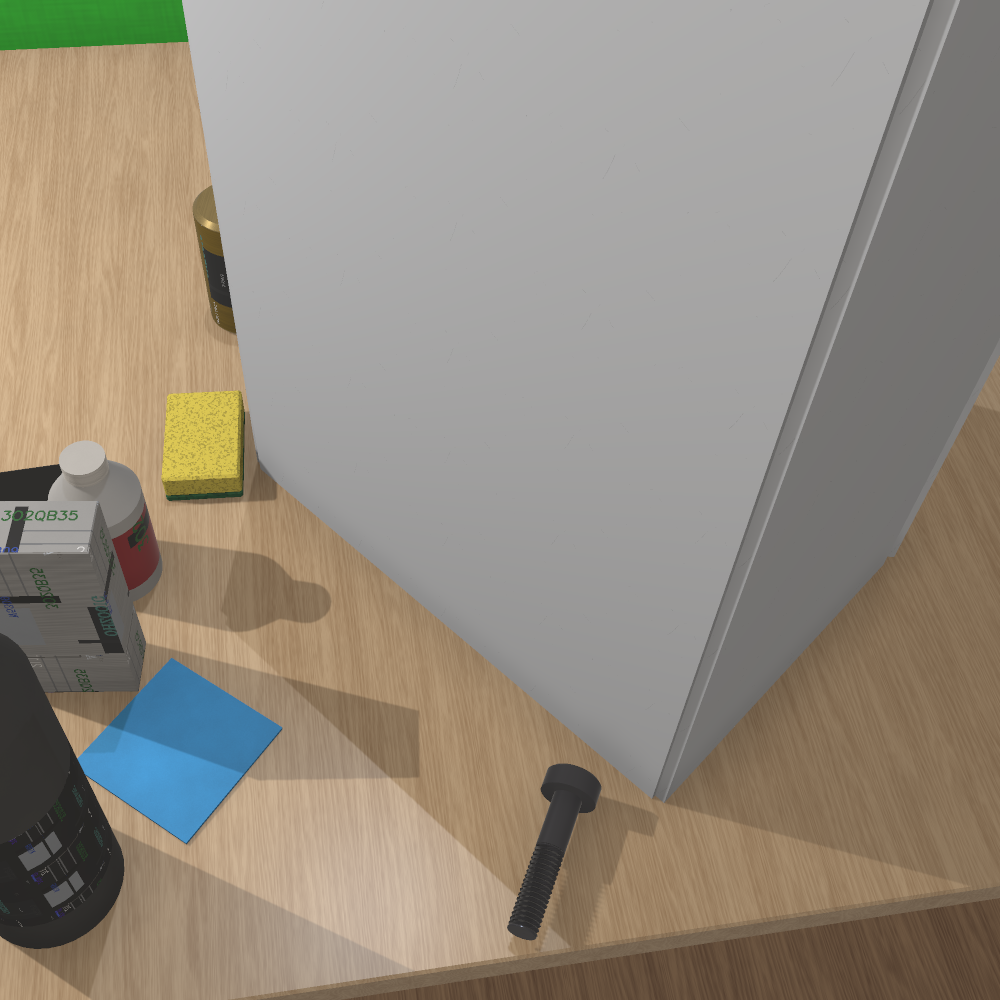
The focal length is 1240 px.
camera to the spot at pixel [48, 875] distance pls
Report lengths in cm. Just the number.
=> 68.9
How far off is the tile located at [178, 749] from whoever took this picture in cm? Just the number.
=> 84.2
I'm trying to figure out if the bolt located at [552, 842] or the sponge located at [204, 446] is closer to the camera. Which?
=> bolt
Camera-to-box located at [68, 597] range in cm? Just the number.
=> 77.3
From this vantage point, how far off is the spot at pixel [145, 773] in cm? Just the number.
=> 83.0
